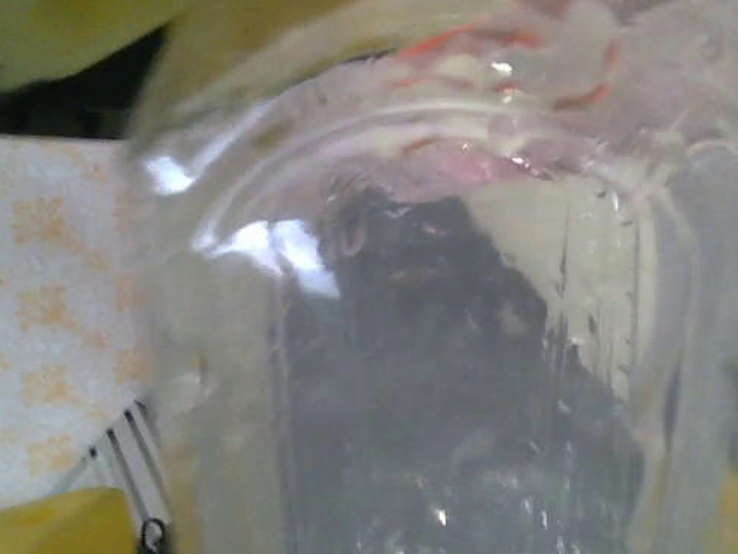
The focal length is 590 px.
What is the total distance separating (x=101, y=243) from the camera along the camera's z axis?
2.143 feet

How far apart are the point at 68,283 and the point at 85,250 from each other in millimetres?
40

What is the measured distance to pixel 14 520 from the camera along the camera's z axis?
0.267ft

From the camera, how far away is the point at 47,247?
0.625m

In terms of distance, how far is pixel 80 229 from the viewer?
63.7 cm

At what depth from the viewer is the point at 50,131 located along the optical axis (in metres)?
0.094

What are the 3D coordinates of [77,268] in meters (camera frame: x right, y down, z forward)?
(-0.311, -0.008, 0.649)

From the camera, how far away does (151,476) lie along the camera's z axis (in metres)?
0.634

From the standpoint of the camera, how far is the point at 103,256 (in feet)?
2.163

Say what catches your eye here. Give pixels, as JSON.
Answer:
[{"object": "bottle", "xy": [446, 392]}]

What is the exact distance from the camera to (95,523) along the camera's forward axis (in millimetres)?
85

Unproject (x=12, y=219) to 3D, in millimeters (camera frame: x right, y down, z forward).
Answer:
(-349, -56, 599)
